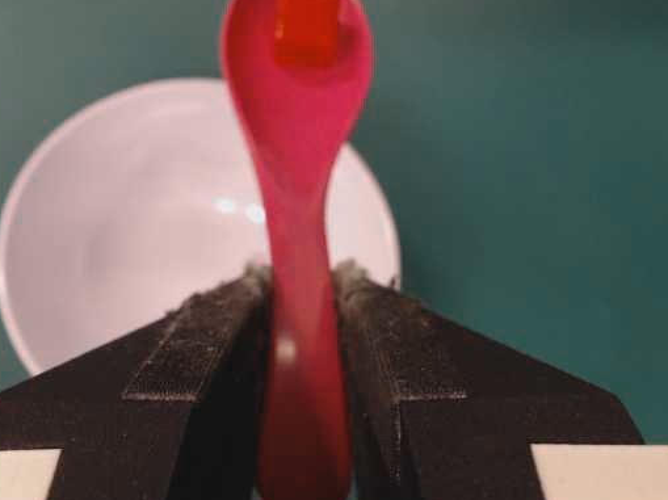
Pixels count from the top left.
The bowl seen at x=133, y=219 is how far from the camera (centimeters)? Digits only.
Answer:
37.4
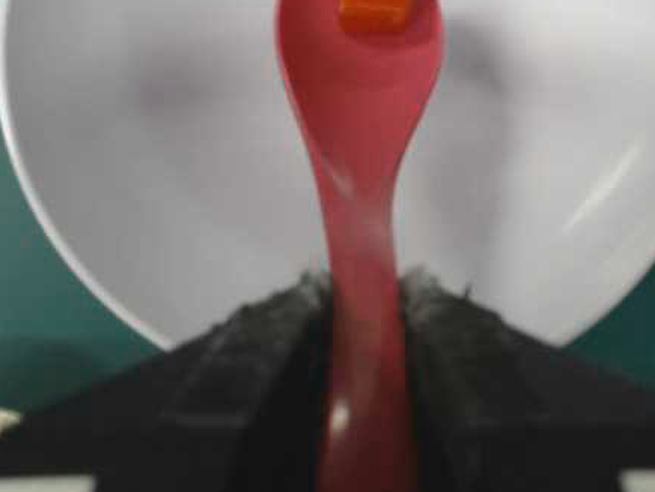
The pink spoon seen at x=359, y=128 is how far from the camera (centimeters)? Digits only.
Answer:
17.5
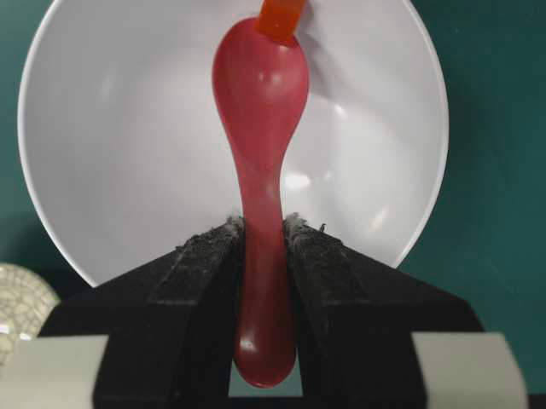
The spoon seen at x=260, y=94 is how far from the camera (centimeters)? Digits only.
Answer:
17.6
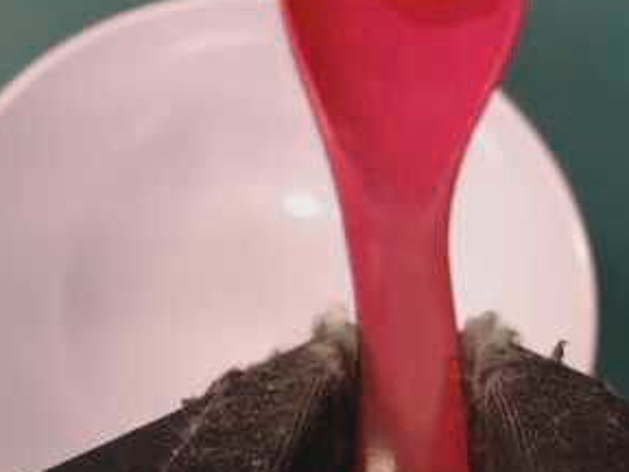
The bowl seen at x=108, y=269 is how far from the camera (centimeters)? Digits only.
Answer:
36.7
